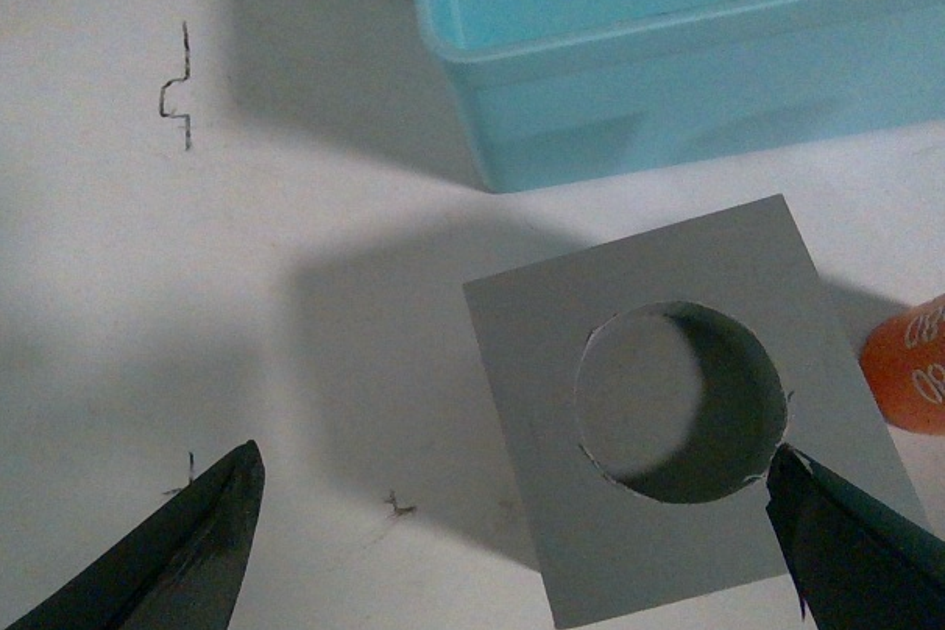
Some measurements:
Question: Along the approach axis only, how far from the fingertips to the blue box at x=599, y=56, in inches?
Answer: 3.9in more.

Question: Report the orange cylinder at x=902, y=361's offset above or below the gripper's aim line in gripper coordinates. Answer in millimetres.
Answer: Move 42mm down.

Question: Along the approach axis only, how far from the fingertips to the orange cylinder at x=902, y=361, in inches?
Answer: 3.5in more.

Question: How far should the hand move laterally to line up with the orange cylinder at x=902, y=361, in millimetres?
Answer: 138mm to the right, roughly.

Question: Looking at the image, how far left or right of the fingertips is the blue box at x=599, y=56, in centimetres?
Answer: It's 3.2cm to the right.

